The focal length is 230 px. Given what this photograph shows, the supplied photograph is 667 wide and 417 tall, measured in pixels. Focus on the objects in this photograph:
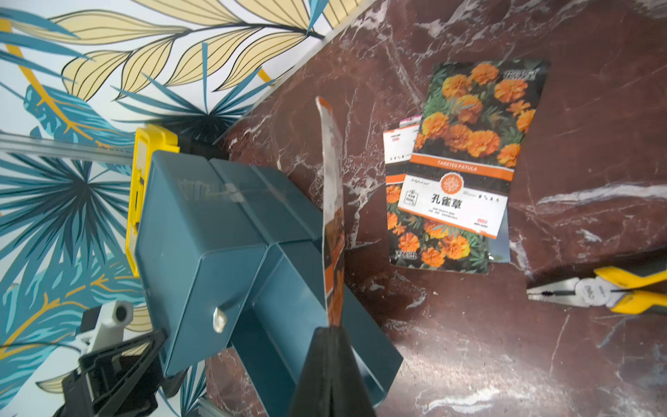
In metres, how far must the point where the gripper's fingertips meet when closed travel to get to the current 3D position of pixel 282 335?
0.323

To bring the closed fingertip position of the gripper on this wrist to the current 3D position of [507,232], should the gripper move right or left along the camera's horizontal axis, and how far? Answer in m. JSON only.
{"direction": "right", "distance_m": 0.191}

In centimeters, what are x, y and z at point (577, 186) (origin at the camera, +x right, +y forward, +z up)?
(23.3, 21.8, 1.6)

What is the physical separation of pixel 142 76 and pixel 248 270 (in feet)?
1.550

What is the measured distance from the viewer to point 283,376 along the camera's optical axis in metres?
0.348

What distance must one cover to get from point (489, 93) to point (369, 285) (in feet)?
0.903

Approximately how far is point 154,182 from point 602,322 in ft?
1.668

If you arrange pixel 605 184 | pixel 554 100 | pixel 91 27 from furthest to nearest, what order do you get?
pixel 91 27 → pixel 554 100 → pixel 605 184

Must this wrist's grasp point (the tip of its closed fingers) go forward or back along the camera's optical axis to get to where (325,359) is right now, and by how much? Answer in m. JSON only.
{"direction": "back", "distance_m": 0.020}

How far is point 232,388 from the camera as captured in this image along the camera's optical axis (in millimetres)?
621

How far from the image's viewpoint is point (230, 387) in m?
0.628

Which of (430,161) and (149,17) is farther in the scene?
(149,17)

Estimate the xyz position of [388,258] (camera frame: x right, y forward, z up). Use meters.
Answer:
(0.089, 0.340, -0.072)

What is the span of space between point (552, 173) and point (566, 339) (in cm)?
14.8

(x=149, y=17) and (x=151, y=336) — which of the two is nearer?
(x=151, y=336)

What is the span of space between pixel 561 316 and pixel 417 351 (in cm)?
15.8

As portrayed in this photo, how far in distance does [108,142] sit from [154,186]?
550 millimetres

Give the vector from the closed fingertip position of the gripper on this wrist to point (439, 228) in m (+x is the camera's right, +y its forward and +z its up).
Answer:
(0.136, 0.190, 0.024)

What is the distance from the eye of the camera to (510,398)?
9.75 inches

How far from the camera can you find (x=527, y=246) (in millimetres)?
240

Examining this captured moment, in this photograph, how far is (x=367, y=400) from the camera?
0.201 ft

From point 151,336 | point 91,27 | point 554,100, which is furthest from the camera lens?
point 91,27

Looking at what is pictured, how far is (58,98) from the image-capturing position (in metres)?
0.493

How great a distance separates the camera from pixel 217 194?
30.3cm

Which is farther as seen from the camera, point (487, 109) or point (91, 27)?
point (91, 27)

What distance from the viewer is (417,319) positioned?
0.312m

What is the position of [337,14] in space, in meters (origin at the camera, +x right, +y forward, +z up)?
(0.017, 0.413, 0.313)
